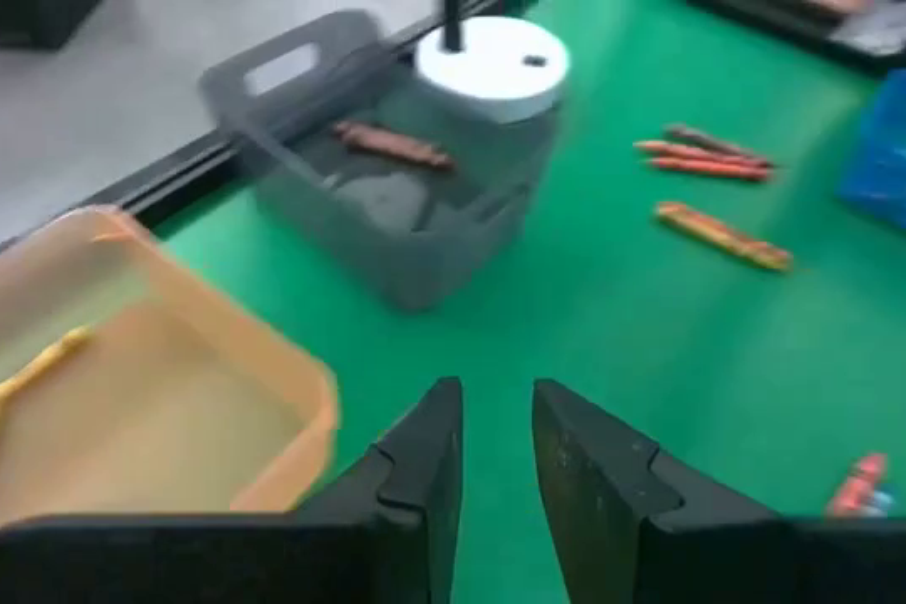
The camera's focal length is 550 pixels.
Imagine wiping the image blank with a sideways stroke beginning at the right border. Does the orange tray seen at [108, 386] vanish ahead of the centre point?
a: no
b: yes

a

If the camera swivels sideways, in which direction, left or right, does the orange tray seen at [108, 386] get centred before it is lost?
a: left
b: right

a

